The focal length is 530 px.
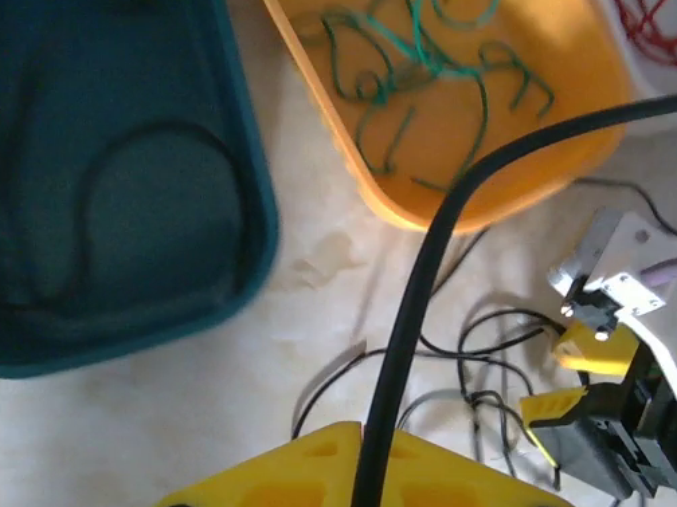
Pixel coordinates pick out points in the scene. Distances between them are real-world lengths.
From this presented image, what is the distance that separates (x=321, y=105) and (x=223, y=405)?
174mm

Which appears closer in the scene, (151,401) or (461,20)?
(151,401)

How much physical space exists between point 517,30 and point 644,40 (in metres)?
0.099

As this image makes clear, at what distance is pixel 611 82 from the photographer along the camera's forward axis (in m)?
0.288

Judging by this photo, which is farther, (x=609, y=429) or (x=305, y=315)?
(x=305, y=315)

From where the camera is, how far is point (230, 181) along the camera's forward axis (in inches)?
12.30

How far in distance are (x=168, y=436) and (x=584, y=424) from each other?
8.57 inches

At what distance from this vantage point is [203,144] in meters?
0.313

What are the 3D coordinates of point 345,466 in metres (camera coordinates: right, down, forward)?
(0.001, 0.030, 0.074)

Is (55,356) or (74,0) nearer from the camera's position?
(55,356)

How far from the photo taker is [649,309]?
0.210 metres

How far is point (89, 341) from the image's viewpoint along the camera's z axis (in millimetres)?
288

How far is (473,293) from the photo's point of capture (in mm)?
326

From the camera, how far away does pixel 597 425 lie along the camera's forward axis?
239 mm

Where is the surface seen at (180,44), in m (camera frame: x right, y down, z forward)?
(-0.094, -0.125, 0.318)

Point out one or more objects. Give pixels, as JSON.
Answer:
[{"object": "black cable", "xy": [400, 334]}]

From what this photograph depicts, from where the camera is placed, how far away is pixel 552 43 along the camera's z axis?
1.039 feet

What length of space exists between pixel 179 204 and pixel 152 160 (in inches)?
1.19
